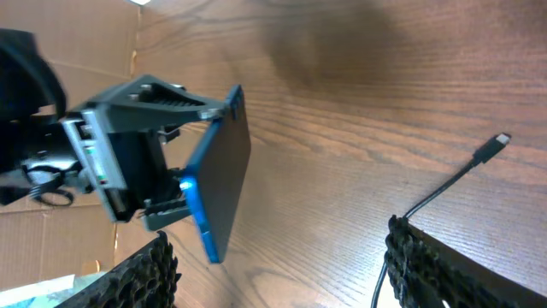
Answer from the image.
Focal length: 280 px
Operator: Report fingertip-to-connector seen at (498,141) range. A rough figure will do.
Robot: 25cm.
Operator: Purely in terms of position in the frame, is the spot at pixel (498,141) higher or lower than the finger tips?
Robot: Higher.
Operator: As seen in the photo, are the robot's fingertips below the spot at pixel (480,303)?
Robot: No.
